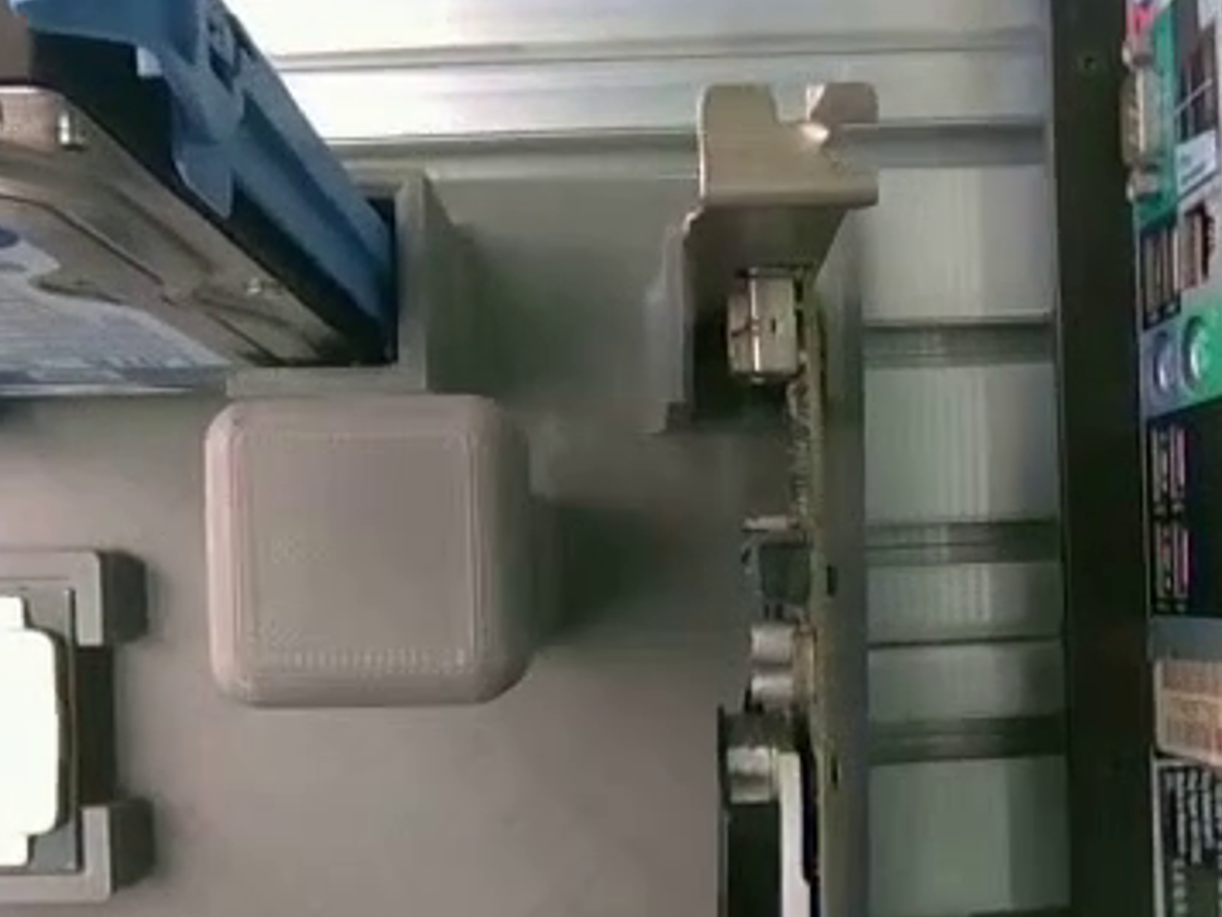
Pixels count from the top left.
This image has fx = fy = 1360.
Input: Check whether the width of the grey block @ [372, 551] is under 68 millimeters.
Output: Yes.
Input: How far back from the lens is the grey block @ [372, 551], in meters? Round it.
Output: Around 0.12 meters.
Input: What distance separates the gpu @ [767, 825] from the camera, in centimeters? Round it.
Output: Around 19 centimeters.
